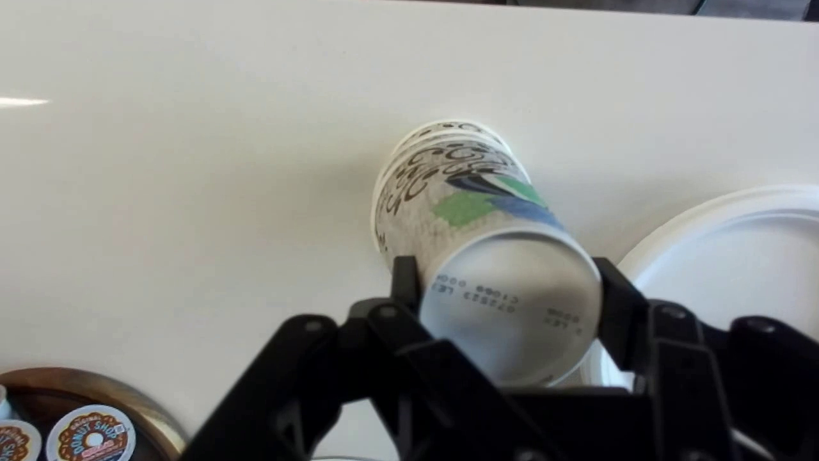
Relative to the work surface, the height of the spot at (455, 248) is 16.4 centimetres.
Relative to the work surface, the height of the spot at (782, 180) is 0.0 centimetres.
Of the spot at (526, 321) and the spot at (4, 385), the spot at (526, 321) is higher.
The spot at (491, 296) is 16.2 centimetres above the work surface.
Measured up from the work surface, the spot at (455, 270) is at 16.3 centimetres.
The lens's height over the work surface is 29.6 centimetres.
